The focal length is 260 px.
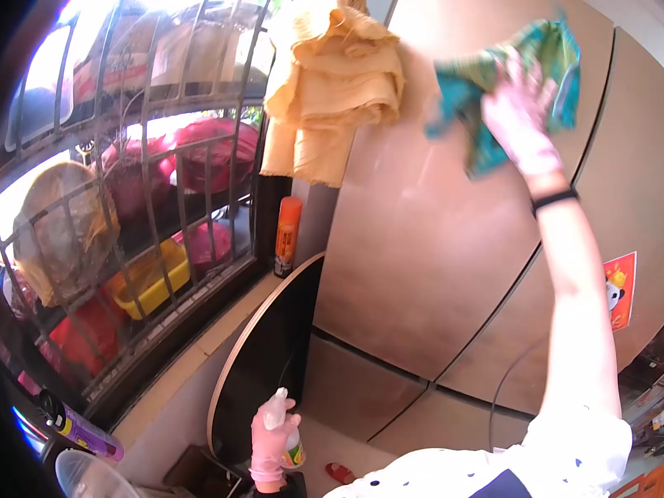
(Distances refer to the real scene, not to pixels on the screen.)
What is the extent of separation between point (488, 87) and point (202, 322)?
0.847 metres

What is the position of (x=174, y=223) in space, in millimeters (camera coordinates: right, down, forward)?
(-557, -89, 770)

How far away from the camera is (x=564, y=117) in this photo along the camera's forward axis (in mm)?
205

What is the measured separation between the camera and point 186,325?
2.135 feet

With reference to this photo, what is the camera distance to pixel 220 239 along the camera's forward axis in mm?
902

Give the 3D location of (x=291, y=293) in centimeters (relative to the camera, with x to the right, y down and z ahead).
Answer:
(-12.9, 13.9, 79.7)

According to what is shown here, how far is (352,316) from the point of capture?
624 mm

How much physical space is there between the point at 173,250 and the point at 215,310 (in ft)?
0.856

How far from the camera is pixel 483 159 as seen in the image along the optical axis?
32.1 centimetres

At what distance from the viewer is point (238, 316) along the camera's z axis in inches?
27.51

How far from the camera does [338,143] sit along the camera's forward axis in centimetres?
37.2

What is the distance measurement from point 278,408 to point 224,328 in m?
0.339

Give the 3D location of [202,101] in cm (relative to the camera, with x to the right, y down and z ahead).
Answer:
(-30.9, -33.1, 46.0)

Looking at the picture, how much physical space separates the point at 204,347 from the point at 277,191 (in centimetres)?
48.1

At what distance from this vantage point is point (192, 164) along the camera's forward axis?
655mm

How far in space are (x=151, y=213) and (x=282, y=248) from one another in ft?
1.354

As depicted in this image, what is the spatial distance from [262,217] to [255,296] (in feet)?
0.793

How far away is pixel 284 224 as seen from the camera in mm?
737
